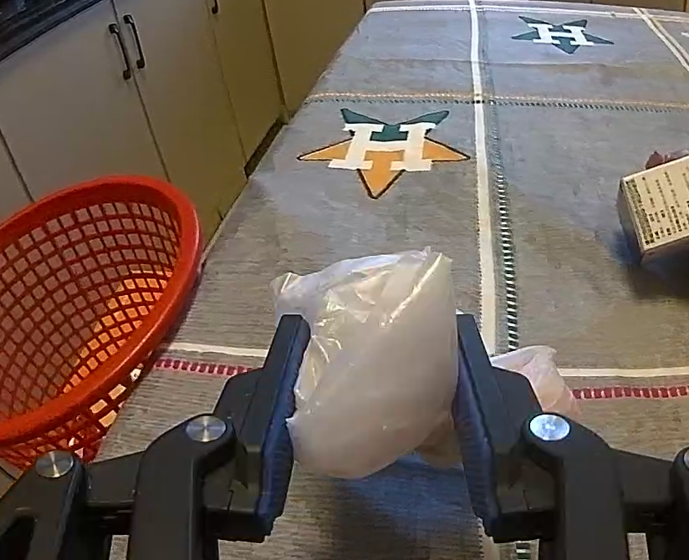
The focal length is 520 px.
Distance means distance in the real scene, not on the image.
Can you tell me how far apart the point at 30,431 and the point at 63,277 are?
0.646ft

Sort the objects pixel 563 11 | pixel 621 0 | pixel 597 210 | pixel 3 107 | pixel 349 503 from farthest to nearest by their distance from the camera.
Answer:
pixel 621 0
pixel 3 107
pixel 563 11
pixel 597 210
pixel 349 503

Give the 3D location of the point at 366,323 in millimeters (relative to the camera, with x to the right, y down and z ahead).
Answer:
(4, 8, 98)

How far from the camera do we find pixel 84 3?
2.619 ft

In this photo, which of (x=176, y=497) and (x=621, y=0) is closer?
(x=176, y=497)

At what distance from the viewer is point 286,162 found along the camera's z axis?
30.9 cm

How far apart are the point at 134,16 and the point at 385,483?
1120 millimetres

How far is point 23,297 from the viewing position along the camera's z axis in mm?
328

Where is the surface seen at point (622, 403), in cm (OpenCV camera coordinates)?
(10.2, 5.0, 16.9)

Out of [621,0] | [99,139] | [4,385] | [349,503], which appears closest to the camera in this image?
[349,503]

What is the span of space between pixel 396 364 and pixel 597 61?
414mm

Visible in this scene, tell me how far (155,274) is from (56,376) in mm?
122

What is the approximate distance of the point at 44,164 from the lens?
2.602ft

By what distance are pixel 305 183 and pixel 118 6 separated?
0.91 meters

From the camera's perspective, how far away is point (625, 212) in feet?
0.67

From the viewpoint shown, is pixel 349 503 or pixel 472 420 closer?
pixel 472 420

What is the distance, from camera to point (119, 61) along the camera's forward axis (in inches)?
37.04

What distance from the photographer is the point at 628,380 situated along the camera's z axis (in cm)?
17.5

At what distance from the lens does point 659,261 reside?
214 mm

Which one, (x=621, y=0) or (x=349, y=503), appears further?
(x=621, y=0)

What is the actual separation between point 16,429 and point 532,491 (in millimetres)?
197

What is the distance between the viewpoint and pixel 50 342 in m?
0.35

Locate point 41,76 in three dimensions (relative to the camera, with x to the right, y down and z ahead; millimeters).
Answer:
(-546, -333, 742)
